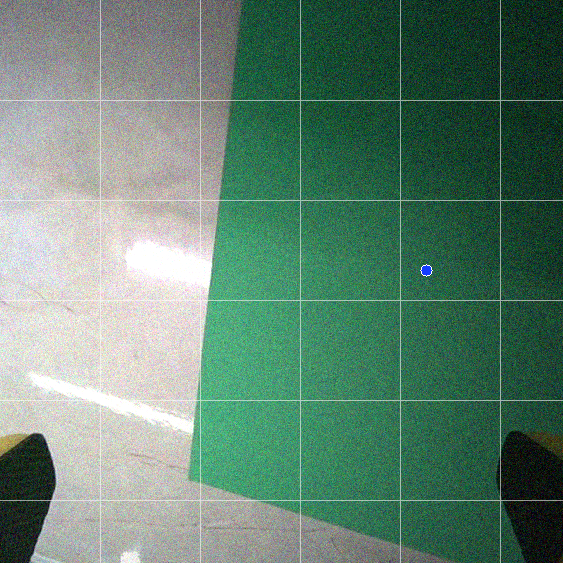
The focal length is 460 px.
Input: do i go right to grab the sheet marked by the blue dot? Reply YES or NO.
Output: YES
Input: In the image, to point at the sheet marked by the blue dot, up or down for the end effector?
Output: up
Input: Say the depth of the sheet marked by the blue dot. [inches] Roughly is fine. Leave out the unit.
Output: 5
